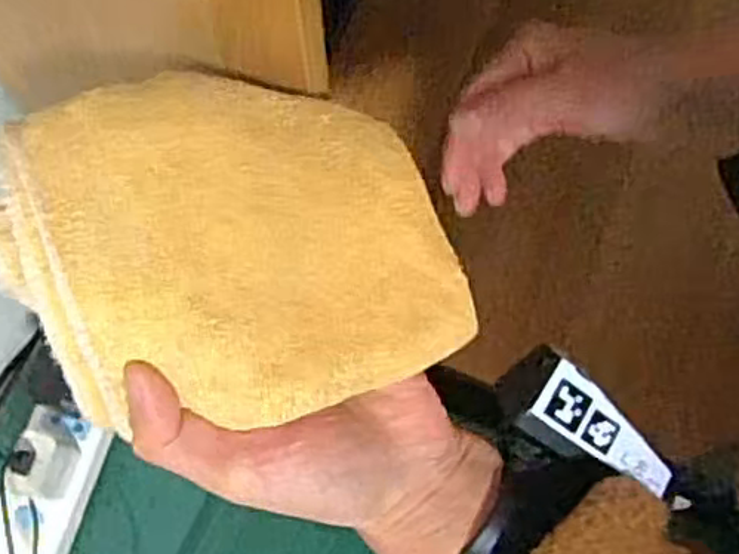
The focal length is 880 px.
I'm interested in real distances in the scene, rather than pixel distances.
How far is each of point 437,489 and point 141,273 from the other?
125 millimetres

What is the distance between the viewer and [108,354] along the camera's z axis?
27.4cm

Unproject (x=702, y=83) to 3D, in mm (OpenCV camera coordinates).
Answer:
(152, -88, 406)

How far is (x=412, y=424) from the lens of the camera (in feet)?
1.005

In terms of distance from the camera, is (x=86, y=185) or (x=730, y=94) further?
(x=730, y=94)

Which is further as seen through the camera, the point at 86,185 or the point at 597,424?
the point at 597,424

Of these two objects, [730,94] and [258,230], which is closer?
[258,230]

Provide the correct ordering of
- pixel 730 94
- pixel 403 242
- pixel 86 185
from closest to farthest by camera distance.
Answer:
1. pixel 86 185
2. pixel 403 242
3. pixel 730 94

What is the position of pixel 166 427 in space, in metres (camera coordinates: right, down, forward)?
(-0.064, 0.047, 0.276)

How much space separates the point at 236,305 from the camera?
27.8 centimetres

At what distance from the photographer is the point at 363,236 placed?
0.302 m

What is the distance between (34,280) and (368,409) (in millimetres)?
115

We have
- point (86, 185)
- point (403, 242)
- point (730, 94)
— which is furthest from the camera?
point (730, 94)

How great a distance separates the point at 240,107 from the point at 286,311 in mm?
74

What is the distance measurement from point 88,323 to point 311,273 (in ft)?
0.238

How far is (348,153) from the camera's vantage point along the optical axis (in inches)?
12.16

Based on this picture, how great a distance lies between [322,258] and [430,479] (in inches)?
3.36

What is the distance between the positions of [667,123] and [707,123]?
0.019m

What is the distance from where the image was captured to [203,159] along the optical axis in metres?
0.285

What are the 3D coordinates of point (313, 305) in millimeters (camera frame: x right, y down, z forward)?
(-18, 9, 288)

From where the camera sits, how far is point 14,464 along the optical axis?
1.741ft

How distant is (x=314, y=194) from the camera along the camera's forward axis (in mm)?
299

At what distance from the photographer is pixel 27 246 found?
26.1 centimetres
